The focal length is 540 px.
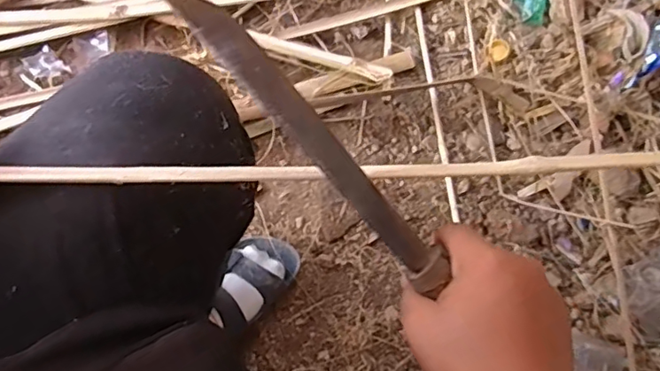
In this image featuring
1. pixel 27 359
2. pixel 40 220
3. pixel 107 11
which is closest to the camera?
pixel 27 359

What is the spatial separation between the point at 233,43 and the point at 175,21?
680 millimetres

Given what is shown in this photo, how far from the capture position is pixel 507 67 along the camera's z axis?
93.2cm

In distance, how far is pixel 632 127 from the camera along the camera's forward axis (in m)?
0.887

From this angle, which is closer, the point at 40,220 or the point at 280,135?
the point at 40,220

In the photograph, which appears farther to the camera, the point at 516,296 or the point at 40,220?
the point at 40,220

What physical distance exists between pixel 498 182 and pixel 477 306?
606 mm

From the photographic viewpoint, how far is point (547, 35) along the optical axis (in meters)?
0.948

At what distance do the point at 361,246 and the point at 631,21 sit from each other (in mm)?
585

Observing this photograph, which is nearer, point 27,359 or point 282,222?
point 27,359

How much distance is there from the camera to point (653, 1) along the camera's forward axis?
3.134 ft

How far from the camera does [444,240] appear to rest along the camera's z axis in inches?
13.50

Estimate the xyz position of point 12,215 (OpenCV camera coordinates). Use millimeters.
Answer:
(-213, 20, 360)

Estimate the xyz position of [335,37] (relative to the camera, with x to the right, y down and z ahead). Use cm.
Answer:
(0.9, -26.0, 97.1)

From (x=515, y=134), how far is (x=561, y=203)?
5.25 inches

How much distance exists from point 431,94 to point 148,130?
64.1 centimetres

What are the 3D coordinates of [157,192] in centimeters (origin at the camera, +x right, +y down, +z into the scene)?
(-12.3, 0.5, 38.4)

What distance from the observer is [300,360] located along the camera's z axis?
75.3cm

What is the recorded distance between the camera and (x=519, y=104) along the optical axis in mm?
873

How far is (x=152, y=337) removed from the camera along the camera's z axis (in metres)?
0.339

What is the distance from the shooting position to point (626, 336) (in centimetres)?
78.2

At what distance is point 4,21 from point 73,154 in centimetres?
69.8

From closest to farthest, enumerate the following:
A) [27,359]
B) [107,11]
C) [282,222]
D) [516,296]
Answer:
1. [27,359]
2. [516,296]
3. [282,222]
4. [107,11]
